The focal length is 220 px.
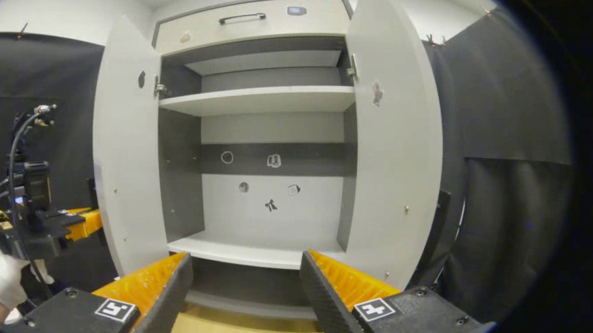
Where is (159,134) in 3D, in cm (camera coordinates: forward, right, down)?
(47.7, -34.8, -9.9)

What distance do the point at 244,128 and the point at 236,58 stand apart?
0.960 feet

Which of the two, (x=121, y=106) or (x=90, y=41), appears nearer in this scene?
(x=121, y=106)

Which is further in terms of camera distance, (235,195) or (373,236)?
(235,195)

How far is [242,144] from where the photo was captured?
2.558 ft

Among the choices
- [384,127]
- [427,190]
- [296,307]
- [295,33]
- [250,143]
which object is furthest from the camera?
[250,143]

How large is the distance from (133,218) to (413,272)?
496 millimetres

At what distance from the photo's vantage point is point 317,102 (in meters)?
0.549

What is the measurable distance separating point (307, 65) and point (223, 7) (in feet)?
1.162

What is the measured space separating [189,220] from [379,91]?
0.709m

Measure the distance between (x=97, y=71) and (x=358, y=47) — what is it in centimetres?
125.4

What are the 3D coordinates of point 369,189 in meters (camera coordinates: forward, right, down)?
(0.369, 0.129, 0.044)

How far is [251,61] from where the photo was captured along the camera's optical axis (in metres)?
0.615

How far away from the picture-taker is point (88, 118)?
0.688 meters

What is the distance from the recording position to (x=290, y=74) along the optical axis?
724 mm

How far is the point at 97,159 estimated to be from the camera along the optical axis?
10.00 inches

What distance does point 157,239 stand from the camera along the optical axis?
44.5cm

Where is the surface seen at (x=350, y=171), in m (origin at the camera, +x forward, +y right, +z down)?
(0.618, 0.158, 0.017)

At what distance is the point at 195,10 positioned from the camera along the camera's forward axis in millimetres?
421

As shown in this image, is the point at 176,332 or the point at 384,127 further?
the point at 176,332

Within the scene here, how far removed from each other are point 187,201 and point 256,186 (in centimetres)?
26.3

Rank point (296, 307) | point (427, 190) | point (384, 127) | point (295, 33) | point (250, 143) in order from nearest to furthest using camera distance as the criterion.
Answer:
point (427, 190) < point (384, 127) < point (295, 33) < point (296, 307) < point (250, 143)

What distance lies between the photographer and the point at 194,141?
714 mm
